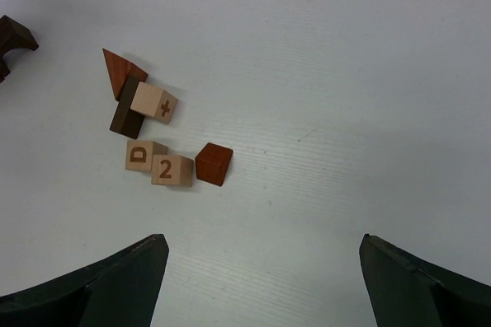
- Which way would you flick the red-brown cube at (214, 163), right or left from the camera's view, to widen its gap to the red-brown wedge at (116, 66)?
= right
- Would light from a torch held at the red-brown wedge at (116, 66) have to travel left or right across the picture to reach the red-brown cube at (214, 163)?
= right
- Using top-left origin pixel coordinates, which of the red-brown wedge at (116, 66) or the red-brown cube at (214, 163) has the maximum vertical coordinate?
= the red-brown cube
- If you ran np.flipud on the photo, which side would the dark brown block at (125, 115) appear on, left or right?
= left
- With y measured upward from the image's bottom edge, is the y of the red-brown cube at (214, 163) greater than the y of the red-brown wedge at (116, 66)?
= no
